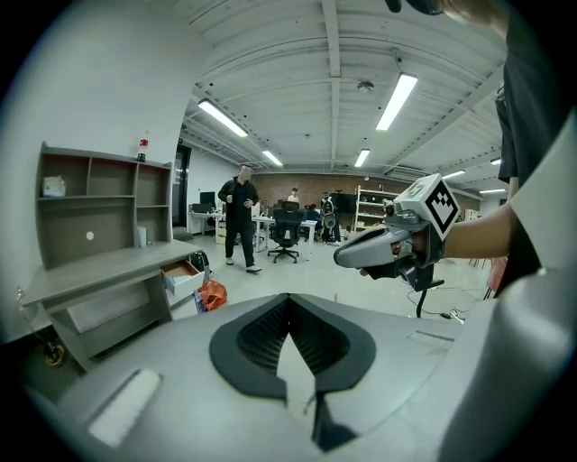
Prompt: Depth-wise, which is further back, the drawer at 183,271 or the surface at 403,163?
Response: the surface at 403,163

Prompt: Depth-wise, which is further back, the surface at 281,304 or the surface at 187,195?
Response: the surface at 187,195

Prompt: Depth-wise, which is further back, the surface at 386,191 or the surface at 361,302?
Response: the surface at 386,191

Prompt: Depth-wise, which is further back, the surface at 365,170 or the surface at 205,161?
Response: the surface at 365,170

